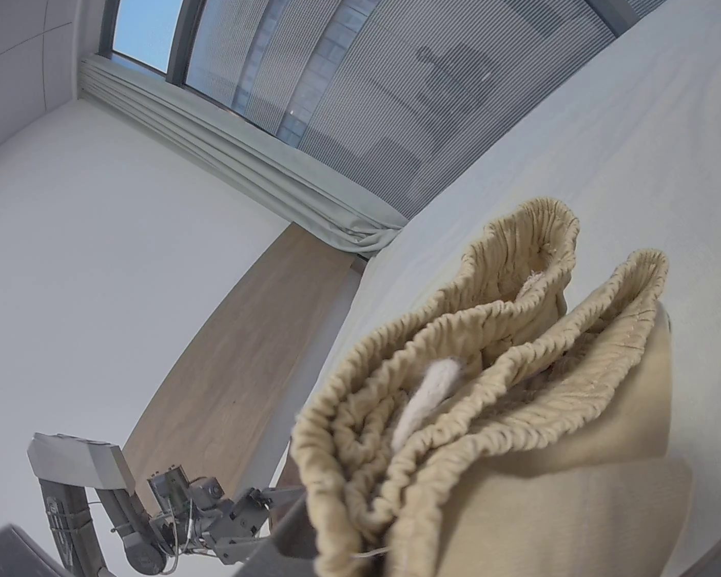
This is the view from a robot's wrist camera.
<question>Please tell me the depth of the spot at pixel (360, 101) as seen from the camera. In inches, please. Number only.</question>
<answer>42.0</answer>
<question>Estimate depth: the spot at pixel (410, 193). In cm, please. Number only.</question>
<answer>128.3</answer>
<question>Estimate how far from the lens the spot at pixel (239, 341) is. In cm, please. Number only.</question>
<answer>97.7</answer>
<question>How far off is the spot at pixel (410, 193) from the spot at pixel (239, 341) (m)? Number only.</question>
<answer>1.025</answer>
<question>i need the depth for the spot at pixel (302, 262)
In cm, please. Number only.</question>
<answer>128.8</answer>
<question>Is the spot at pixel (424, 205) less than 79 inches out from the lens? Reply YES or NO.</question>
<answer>YES</answer>
